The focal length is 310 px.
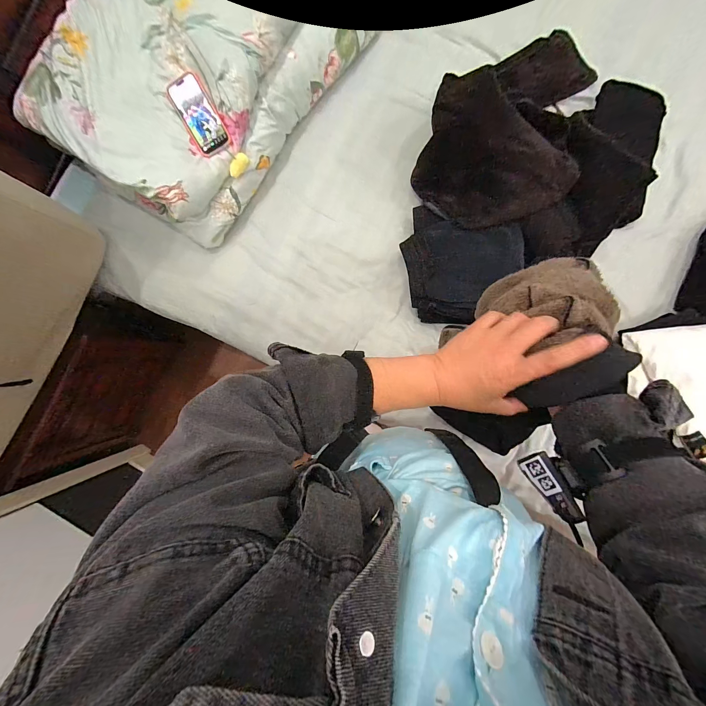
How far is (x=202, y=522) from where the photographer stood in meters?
0.19

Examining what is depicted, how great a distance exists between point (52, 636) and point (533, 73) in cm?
130.0

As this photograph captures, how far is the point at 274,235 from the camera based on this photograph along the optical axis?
0.88 meters

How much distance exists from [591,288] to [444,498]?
308 millimetres

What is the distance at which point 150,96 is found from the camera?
2.243 feet

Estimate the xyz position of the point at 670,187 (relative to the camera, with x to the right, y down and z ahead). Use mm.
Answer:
(851, -444, 821)

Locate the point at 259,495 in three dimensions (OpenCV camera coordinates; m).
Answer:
(-0.066, 0.101, 0.218)

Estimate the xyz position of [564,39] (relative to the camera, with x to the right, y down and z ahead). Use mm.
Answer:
(567, -842, 822)

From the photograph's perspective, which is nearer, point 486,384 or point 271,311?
point 486,384

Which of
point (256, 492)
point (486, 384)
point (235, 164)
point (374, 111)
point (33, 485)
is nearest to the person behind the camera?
point (256, 492)

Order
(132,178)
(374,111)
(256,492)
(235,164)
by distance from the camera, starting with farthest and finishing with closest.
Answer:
1. (374,111)
2. (235,164)
3. (132,178)
4. (256,492)

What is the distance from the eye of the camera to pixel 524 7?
2.795 ft

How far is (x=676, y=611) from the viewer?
0.20 meters

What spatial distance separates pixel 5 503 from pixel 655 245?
205.9 centimetres

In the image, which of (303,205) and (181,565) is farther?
(303,205)

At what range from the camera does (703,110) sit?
32.28 inches

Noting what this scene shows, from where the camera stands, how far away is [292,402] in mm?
274

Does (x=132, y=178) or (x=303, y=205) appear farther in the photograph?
(x=303, y=205)

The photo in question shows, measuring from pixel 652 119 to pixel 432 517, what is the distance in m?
1.10

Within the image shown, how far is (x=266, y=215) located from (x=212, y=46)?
34.6cm

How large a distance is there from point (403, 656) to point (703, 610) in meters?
0.21

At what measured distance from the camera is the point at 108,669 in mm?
124

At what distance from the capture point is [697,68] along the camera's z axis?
0.86 meters
